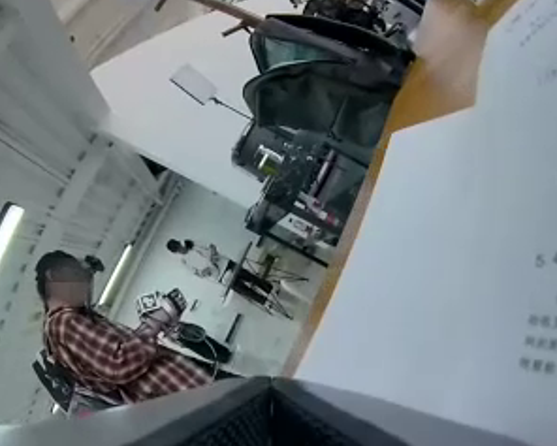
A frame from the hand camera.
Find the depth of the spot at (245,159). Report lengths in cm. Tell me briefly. Along the camera's viewing axis, the spot at (245,159) is 306.4 centimetres out.
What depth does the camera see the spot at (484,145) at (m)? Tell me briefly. The z-distance from the camera to the spot at (484,145) is 0.187 metres.
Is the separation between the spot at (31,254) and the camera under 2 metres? No
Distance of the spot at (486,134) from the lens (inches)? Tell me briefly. The spot at (486,134) lies at roughly 7.5 inches from the camera.
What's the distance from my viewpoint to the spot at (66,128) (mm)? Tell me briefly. Measured from the camera, the spot at (66,128) is 2380 millimetres away.
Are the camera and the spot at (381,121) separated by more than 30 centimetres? Yes
